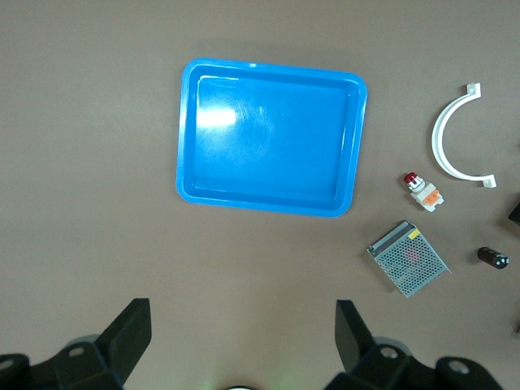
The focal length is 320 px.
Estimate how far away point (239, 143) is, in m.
0.606
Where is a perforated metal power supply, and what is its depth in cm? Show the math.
Pixel: (407, 257)
Edges: (388, 233), (426, 284)
Size in the image = √((426 - 388)² + (284 - 233)²) = 64 px
Real size ≈ 12.1 cm
Distance from the camera = focal length × real size / size in the image = 320 × 12.1 / 64 = 60.5 cm
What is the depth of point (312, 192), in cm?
62.1
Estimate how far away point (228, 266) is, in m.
0.651
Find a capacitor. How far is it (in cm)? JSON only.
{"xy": [490, 256], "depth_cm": 60.2}
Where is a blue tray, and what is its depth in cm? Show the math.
Pixel: (270, 133)
Edges: (179, 128), (359, 147)
Size in the image = √((359 - 179)² + (147 - 128)²) = 181 px
Real size ≈ 33.2 cm
Distance from the camera = focal length × real size / size in the image = 320 × 33.2 / 181 = 58.7 cm
